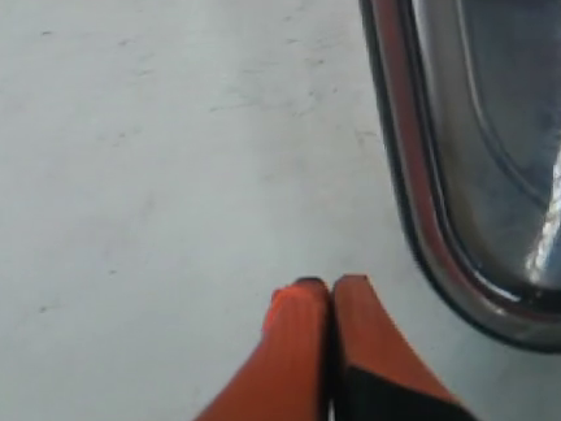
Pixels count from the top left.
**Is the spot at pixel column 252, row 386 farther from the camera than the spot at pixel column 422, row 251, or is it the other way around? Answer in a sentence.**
Between the spot at pixel column 252, row 386 and the spot at pixel column 422, row 251, the one lying at greater depth is the spot at pixel column 422, row 251.

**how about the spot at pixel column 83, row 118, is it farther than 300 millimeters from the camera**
No

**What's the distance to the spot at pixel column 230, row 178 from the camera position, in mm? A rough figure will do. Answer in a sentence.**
The depth of the spot at pixel column 230, row 178 is 197 millimeters.

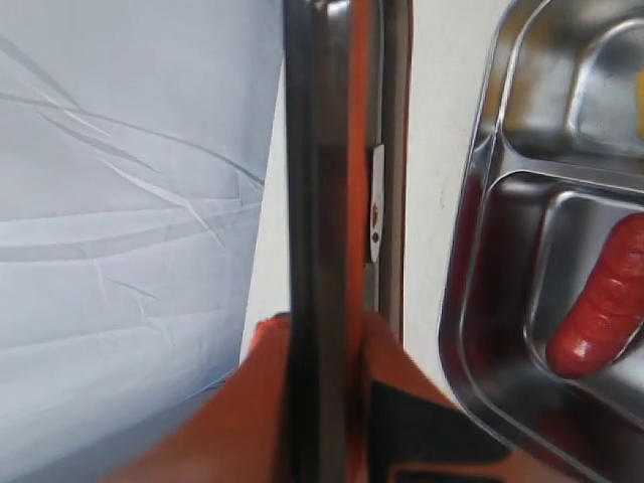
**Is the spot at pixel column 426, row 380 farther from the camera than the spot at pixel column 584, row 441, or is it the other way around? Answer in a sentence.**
Between the spot at pixel column 426, row 380 and the spot at pixel column 584, row 441, the one lying at greater depth is the spot at pixel column 584, row 441.

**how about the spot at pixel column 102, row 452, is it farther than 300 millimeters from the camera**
Yes

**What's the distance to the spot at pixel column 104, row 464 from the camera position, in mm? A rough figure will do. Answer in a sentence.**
The depth of the spot at pixel column 104, row 464 is 660 millimeters.

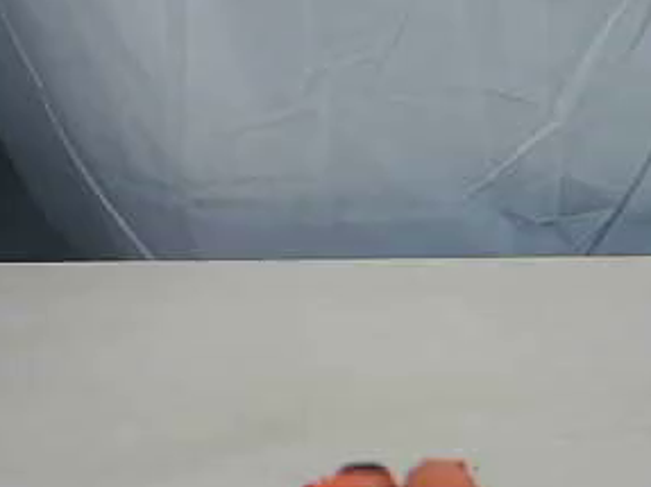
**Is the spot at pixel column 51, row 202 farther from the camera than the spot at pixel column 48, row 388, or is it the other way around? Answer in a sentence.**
Between the spot at pixel column 51, row 202 and the spot at pixel column 48, row 388, the one lying at greater depth is the spot at pixel column 51, row 202.

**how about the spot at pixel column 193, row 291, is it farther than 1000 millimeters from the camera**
No

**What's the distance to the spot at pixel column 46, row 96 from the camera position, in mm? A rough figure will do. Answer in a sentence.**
The depth of the spot at pixel column 46, row 96 is 722 millimeters.

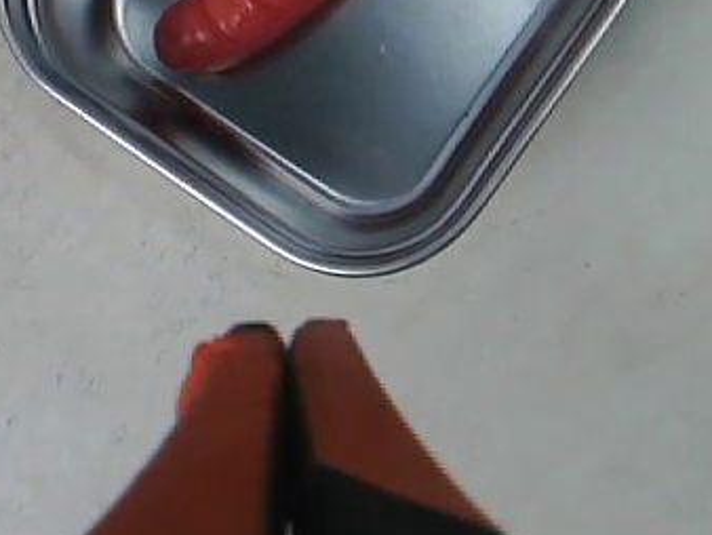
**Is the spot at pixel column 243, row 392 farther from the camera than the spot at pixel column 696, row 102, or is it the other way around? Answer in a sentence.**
Between the spot at pixel column 243, row 392 and the spot at pixel column 696, row 102, the one lying at greater depth is the spot at pixel column 696, row 102.

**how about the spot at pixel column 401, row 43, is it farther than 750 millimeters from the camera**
No

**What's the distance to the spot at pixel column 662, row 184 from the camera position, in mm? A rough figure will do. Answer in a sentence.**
The depth of the spot at pixel column 662, row 184 is 316 millimeters.

